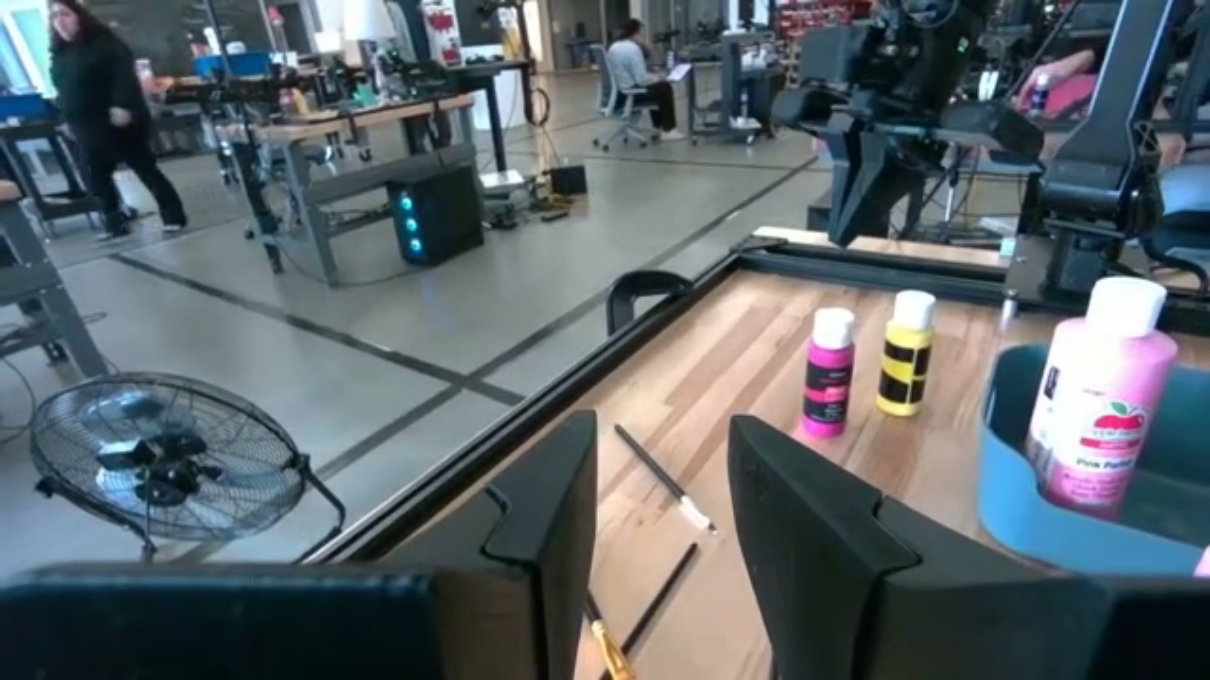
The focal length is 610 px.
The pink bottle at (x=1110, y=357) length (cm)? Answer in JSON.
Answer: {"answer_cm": 12.7}
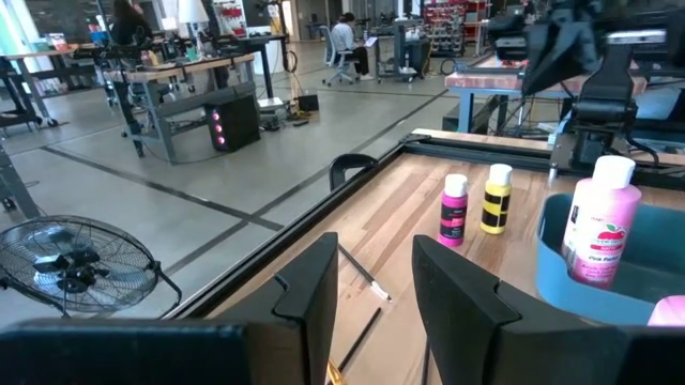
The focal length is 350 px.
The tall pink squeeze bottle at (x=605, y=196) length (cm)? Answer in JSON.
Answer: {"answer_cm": 12.7}
